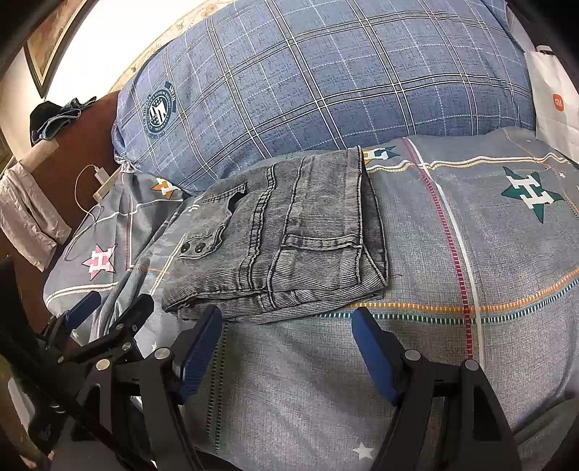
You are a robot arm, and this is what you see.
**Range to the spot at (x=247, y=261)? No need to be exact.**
I'd estimate 22 cm.

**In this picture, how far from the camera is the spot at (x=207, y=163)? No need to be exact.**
It's about 52 cm away.

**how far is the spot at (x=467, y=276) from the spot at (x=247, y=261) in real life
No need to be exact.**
Around 21 cm.

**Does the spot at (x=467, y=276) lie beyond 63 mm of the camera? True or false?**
True

